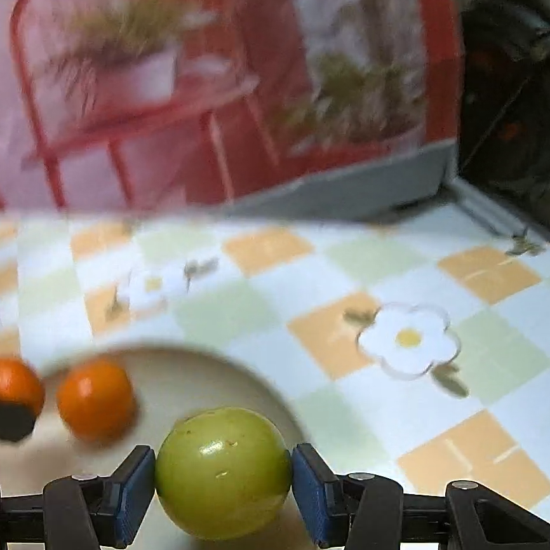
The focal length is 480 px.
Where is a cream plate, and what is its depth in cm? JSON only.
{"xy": [176, 383], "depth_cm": 24.2}
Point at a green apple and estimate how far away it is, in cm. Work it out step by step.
Position in the image: (221, 463)
Endpoints: (157, 490), (289, 457)
Apparent size = √((289 - 157)² + (490 - 457)²) = 136 px
Actual size ≈ 3.9 cm
Distance from the camera = focal length · actual size / apparent size = 480 · 3.9 / 136 = 13.8 cm
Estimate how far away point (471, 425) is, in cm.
20.1
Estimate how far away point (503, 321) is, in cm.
24.0
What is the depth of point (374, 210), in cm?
109.6
